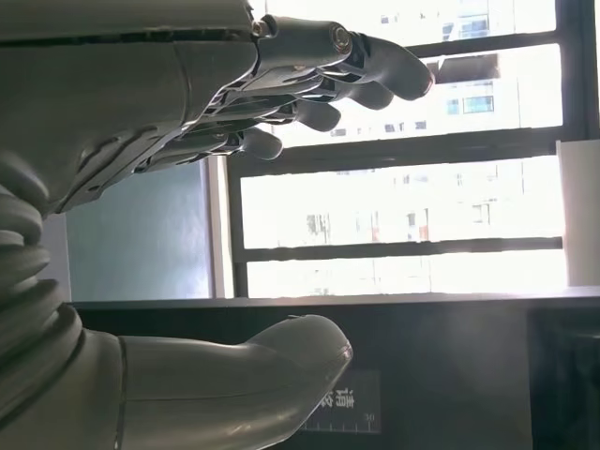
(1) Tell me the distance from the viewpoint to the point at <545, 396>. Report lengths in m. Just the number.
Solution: 0.257
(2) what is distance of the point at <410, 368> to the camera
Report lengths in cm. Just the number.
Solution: 27.7
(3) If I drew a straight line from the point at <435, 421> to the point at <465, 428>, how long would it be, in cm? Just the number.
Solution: 2.0
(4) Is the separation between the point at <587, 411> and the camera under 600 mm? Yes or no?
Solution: yes
